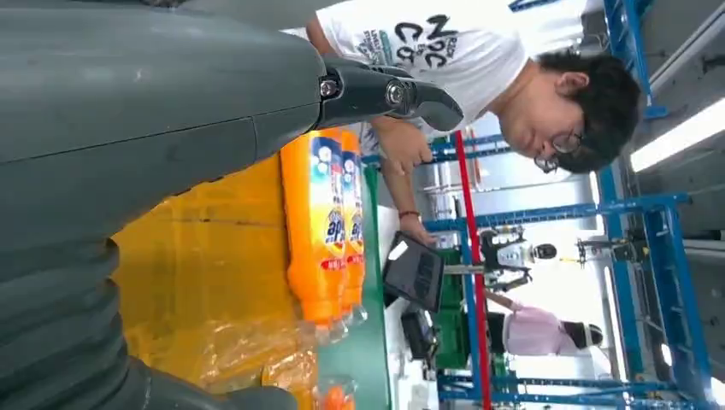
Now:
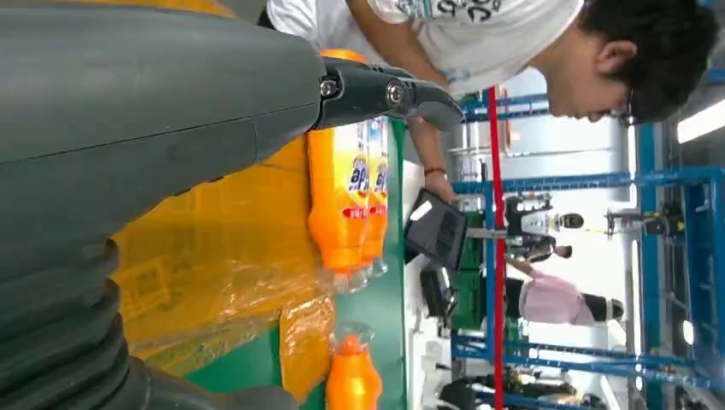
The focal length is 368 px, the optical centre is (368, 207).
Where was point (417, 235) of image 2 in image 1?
[395, 278]
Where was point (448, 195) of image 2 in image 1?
[423, 236]
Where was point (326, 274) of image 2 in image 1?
[307, 327]
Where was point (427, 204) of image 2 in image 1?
[404, 244]
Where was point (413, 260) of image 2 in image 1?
[393, 303]
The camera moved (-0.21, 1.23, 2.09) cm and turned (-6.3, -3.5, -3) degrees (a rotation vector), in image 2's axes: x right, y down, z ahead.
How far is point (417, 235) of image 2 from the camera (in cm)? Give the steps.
Match in image 1: (395, 278)
Lens distortion: small
With the camera's turn undone = (395, 278) rotated by (6.3, 3.5, 3) degrees = (414, 239)
Shift in y = 239 - 235 = 4 px, too small to triangulate
Estimated depth ≈ 85.4 cm
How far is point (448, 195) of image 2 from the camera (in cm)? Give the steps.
Match in image 1: (423, 236)
Lens distortion: small
With the camera's turn undone = (423, 236) rotated by (6.3, 3.5, 3) degrees = (445, 199)
Shift in y = 199 - 195 = 4 px, too small to triangulate
Estimated depth ≈ 95.5 cm
